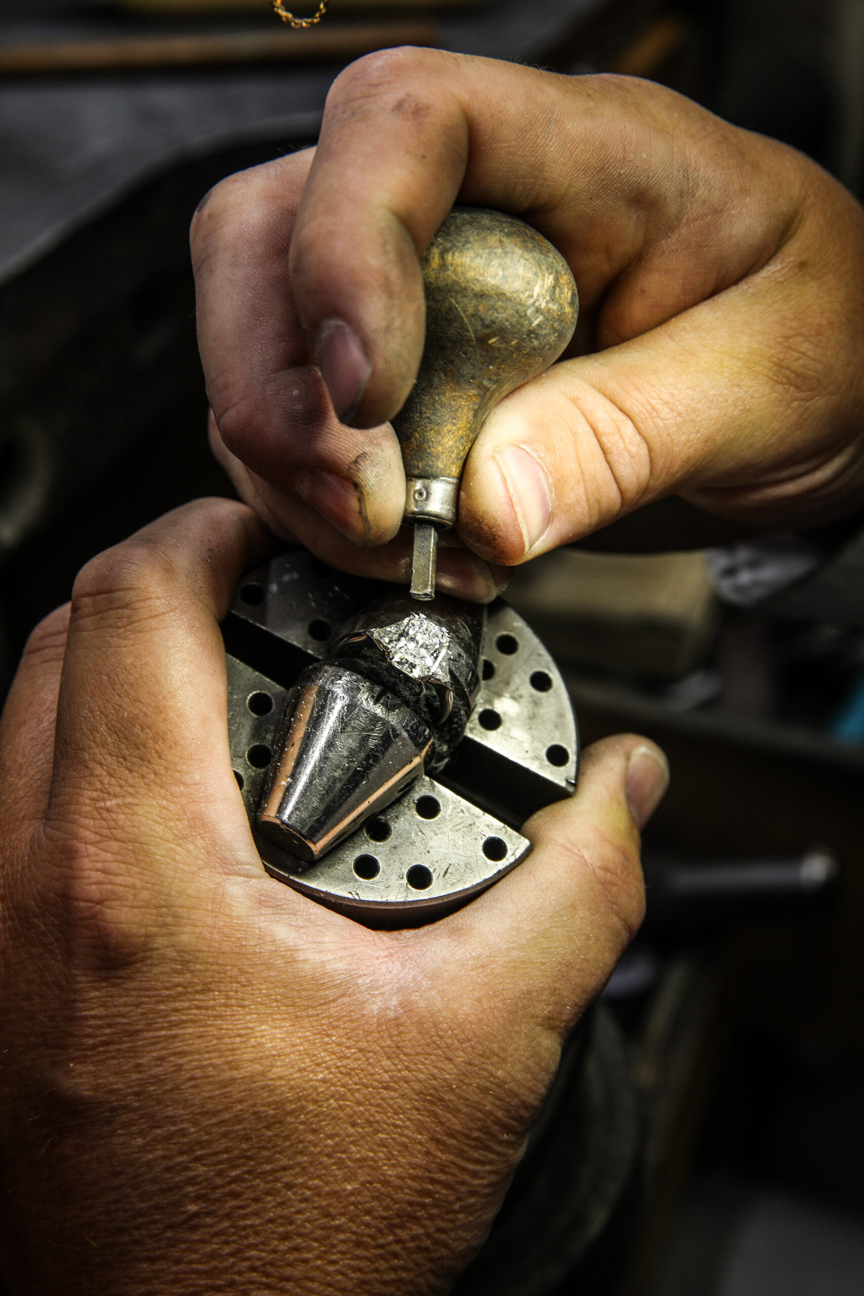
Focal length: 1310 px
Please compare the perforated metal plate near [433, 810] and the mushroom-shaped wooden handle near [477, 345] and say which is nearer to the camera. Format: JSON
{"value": "mushroom-shaped wooden handle"}
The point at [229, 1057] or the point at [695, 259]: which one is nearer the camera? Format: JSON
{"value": "point at [229, 1057]"}
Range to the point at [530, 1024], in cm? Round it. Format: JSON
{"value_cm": 24}
